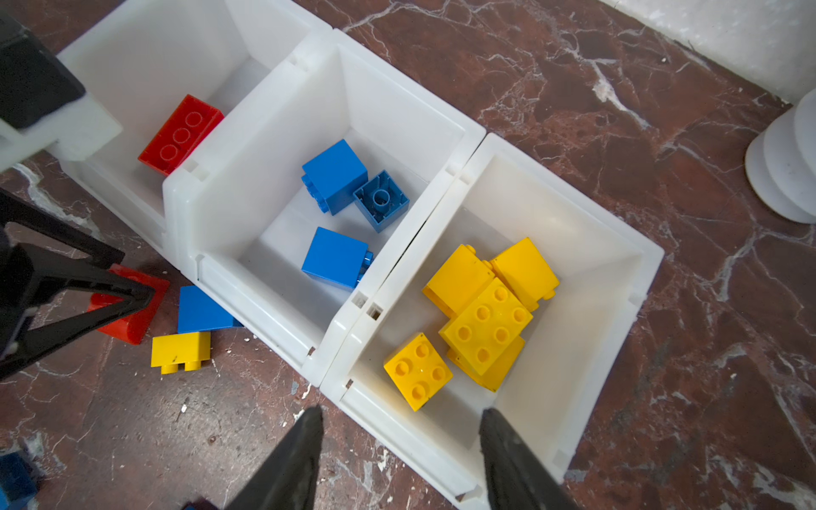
**If you tore the picture into two strips with a vertical tear separating the blue lego at x=335, y=171 from the red lego at x=194, y=119, which strip would the red lego at x=194, y=119 be on, the left or right strip?**
left

**If the blue lego at x=335, y=171 were in the middle of the frame, which direction, left or right, would the camera turn to put the red lego at x=194, y=119 there instead?**
left

**If the gripper must move toward the blue brick at x=202, y=315, should it shift right or left in this view?**
left

**To close the horizontal gap between the blue brick at x=202, y=315 and the gripper by moving only the blue brick at x=202, y=315, should it be shifted left or right?**
right

**After applying np.flipud to the image, which would appear lower, the red lego at x=194, y=119 or the blue brick at x=202, y=315?**
the red lego

